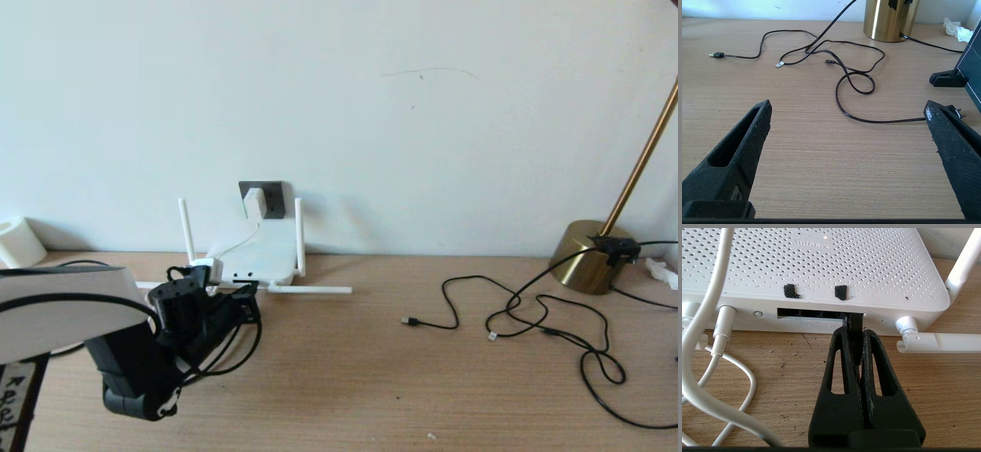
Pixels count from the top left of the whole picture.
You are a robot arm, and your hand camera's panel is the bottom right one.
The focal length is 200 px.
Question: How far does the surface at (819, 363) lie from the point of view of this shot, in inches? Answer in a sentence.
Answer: Measured from the camera, the surface at (819, 363) is 5.4 in away.

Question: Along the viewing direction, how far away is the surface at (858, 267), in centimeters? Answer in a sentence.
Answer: From the lens, the surface at (858, 267) is about 14.2 cm away.

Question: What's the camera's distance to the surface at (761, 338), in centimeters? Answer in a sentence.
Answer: From where the picture was taken, the surface at (761, 338) is about 14.0 cm away.

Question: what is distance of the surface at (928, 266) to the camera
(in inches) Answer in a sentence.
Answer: From the viewpoint of this photo, the surface at (928, 266) is 6.2 in away.

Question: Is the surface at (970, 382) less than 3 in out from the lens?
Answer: No.

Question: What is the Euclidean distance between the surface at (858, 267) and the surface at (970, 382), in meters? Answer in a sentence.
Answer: The estimated distance from the surface at (970, 382) to the surface at (858, 267) is 0.120 m.

